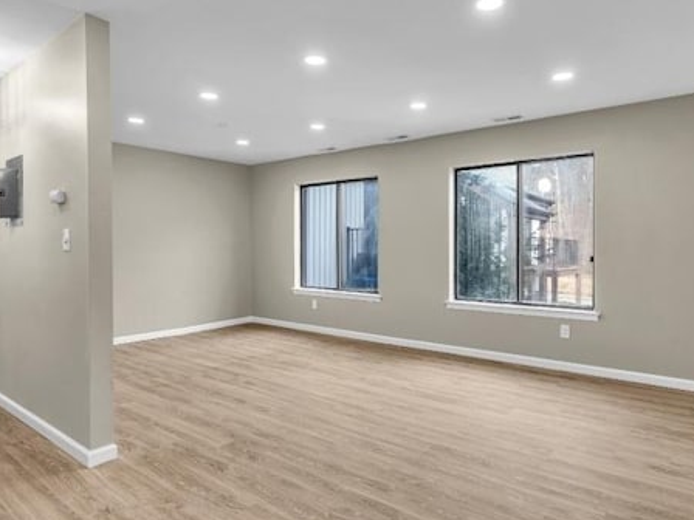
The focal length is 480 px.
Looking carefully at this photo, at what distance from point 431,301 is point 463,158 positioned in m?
1.75

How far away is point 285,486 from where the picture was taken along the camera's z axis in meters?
2.62

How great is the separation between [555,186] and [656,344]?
5.98ft

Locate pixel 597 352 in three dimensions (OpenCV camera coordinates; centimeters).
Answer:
(245, 90, 460)

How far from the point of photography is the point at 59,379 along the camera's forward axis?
10.4 ft

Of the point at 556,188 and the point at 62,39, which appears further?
the point at 556,188

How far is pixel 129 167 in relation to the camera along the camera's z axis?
21.2 ft

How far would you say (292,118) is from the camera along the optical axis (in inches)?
200

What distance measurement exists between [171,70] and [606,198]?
404 cm

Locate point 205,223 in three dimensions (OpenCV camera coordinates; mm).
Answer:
(-2116, -555, 7323)

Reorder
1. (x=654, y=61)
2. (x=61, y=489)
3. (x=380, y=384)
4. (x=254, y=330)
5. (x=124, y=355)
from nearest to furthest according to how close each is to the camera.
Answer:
1. (x=61, y=489)
2. (x=654, y=61)
3. (x=380, y=384)
4. (x=124, y=355)
5. (x=254, y=330)

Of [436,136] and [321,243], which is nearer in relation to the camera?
[436,136]

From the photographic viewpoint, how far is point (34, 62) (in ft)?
11.1

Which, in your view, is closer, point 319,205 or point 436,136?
point 436,136

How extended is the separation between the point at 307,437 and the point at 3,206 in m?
2.80

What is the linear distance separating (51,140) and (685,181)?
4.97 metres

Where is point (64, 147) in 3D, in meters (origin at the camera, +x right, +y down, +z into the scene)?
(-1.75, -0.70, 3.06)

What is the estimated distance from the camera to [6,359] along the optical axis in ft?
12.6

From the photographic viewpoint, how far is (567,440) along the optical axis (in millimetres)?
3148

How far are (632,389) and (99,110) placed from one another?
4.67 meters

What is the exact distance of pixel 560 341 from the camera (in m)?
4.83

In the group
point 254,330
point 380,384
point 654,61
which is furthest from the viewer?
point 254,330

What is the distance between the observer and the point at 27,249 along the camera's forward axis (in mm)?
3532
